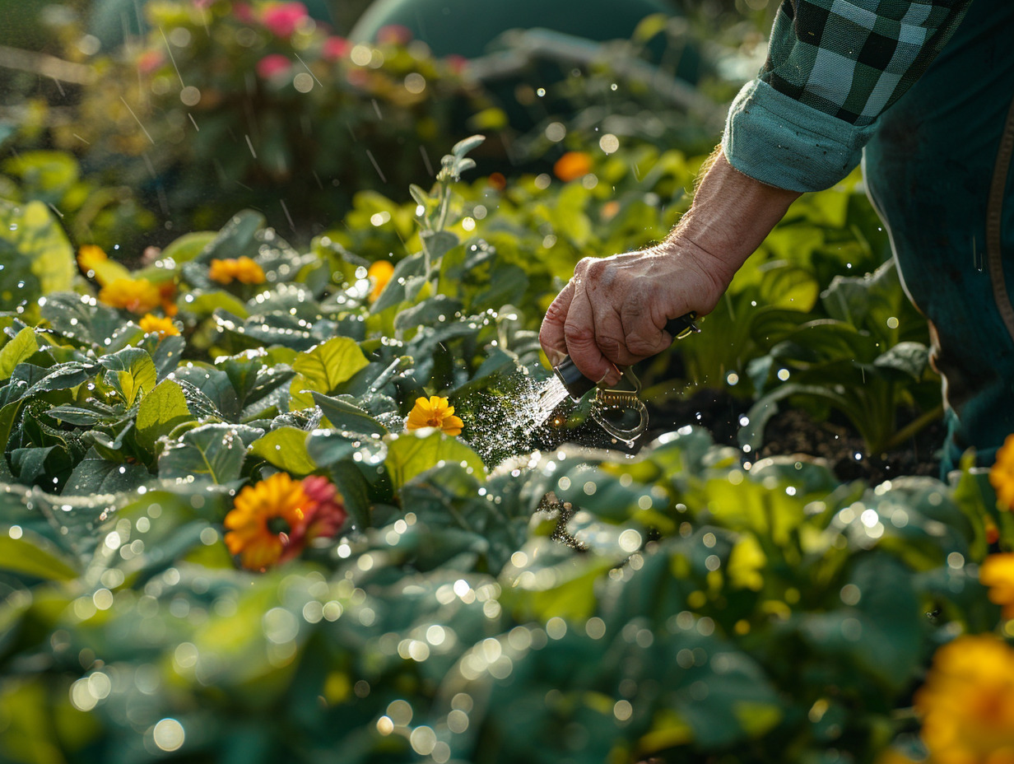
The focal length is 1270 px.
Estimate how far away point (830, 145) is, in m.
0.806
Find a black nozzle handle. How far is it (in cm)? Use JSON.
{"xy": [586, 384], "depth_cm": 90.2}
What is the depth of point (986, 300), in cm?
98.2
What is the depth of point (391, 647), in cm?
59.8
